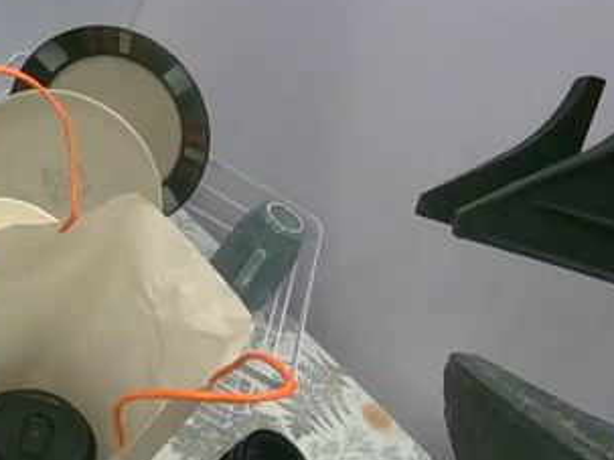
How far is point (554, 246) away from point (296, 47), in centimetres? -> It's about 65.3cm.
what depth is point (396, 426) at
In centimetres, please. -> Depth: 92.7cm.
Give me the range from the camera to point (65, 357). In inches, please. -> Its depth is about 21.2in.
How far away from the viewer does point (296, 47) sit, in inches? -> 38.0in from the camera.
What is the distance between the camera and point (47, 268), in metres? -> The camera is 0.476m from point (47, 268).
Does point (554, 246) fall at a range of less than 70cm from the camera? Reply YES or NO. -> YES.
